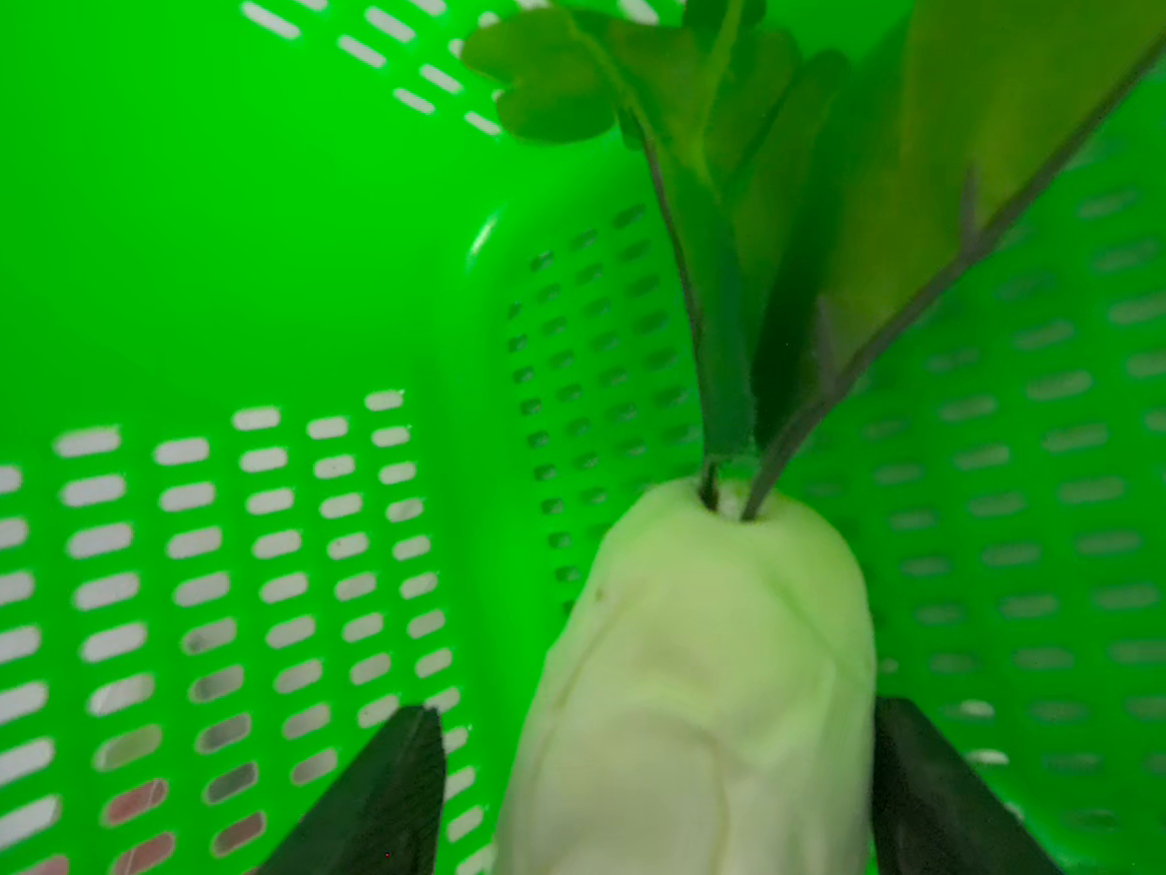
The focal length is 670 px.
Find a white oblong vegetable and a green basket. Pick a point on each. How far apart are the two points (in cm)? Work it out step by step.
White oblong vegetable: pixel (688, 801), depth ~ 7.3 cm
Green basket: pixel (227, 396), depth ~ 11.9 cm
Gap in the image plane ~ 8.7 cm
Depth gap = 11.9 - 7.3 = 4.6 cm
Total distance = sqrt(gap in the image plane**2 + depth gap**2) = sqrt(8.7**2 + 4.6**2) = 9.8 cm
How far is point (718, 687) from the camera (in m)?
0.077
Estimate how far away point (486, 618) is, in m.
0.141
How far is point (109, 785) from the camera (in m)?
0.098
